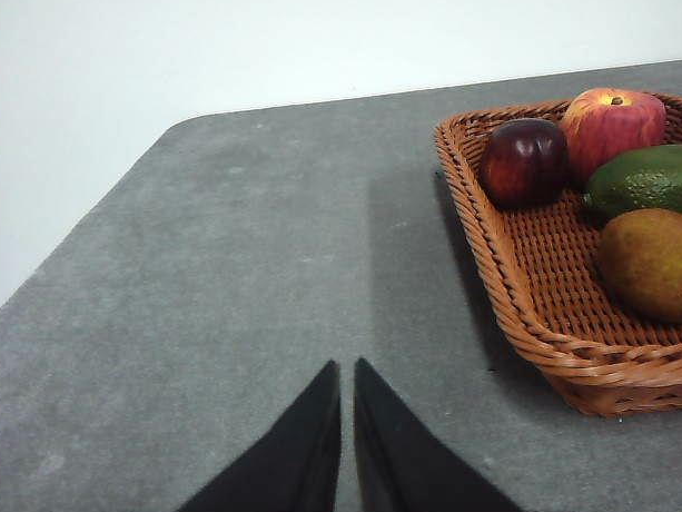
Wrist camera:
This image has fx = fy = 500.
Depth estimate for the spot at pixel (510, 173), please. 35 centimeters
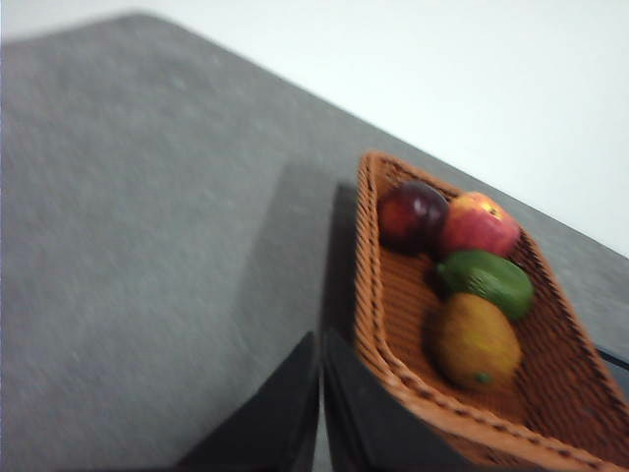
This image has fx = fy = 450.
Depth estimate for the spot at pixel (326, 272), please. 35 centimeters
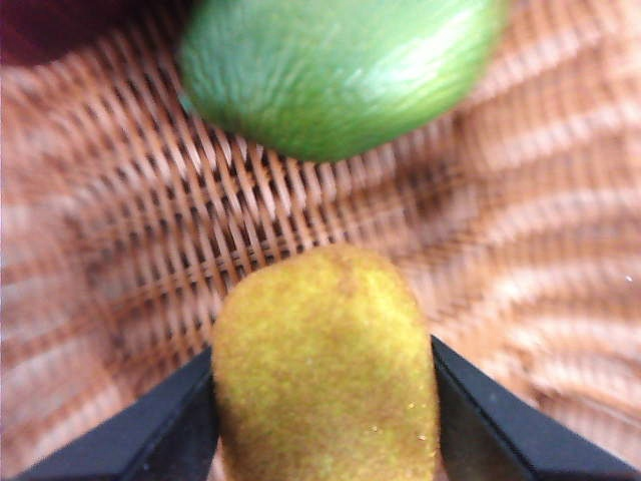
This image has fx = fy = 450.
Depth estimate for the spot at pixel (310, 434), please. 9 centimeters
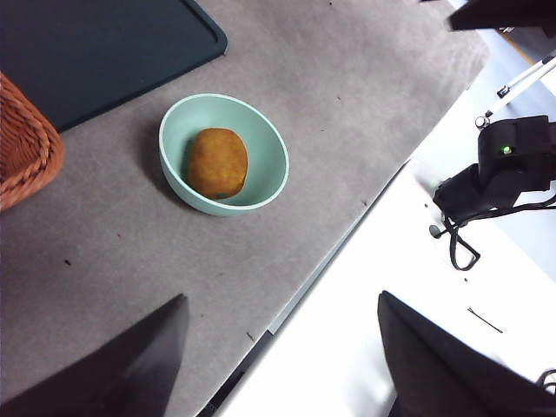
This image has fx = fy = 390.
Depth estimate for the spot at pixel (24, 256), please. 29 centimeters
